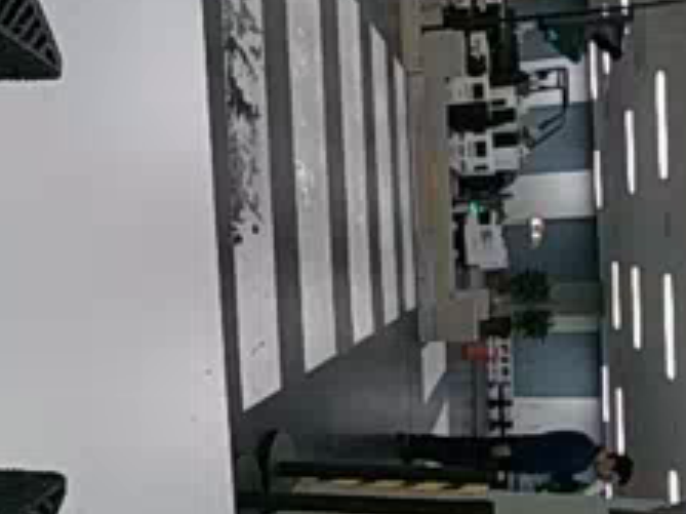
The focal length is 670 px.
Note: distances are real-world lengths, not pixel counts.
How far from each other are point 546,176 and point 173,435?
11.353 metres

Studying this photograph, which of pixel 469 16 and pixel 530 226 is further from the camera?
pixel 530 226

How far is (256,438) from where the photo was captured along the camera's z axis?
2565 mm

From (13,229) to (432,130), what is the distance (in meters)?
7.224

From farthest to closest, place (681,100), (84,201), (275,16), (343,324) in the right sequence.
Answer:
(681,100) → (343,324) → (275,16) → (84,201)

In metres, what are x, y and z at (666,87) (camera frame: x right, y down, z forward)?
(3.658, -1.920, 7.771)

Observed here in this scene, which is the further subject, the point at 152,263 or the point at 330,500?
the point at 330,500

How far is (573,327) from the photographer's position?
1098.8cm

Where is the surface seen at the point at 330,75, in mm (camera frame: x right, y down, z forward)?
(-74, -1027, 3811)

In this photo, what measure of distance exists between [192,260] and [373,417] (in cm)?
411.5

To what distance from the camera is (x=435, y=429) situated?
7367 mm

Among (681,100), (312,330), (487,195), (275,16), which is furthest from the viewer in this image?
(487,195)

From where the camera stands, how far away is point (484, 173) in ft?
31.401

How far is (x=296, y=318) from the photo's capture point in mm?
3084

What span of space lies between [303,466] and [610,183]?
28.547ft

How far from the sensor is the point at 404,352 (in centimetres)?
571.9

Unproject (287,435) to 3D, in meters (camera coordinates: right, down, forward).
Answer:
(-0.243, 0.775, 2.873)

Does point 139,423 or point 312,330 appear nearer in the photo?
point 139,423

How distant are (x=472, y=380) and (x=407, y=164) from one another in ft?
19.135

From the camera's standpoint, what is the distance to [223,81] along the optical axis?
7.818 ft

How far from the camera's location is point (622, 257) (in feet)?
32.970

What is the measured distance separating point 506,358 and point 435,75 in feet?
19.745

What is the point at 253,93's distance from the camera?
268.6cm
